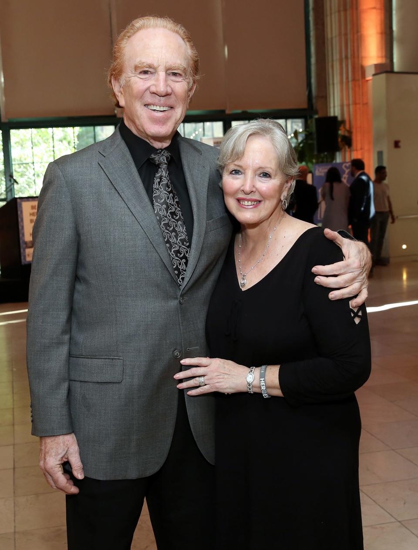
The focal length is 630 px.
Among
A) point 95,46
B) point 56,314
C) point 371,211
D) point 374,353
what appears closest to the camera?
point 56,314

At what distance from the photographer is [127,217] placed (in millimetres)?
1731

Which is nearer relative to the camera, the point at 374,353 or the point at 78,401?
the point at 78,401

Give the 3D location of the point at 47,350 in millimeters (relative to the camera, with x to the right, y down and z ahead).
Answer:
(-439, 204, 1710)

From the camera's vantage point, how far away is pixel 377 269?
11.2 metres

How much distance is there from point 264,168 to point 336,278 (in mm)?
398

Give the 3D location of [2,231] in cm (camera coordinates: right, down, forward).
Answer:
(-328, -70, 999)

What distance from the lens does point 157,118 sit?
1806 mm

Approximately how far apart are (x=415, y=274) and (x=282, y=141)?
926 cm

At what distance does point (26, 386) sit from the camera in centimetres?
550

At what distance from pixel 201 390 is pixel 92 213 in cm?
59

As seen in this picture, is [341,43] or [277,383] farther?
[341,43]

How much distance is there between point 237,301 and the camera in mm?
1871

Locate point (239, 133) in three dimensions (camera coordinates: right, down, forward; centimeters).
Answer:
(9, -42, 185)

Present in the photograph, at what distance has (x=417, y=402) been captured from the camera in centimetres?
465

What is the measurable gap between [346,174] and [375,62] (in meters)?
3.03

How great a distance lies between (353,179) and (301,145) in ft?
6.64

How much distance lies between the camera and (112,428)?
1762 millimetres

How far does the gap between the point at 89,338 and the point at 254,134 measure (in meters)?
0.76

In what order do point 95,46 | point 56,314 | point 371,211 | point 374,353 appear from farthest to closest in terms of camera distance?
point 95,46 > point 371,211 > point 374,353 > point 56,314

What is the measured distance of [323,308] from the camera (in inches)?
67.9

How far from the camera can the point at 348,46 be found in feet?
42.6

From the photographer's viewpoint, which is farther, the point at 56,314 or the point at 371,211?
the point at 371,211
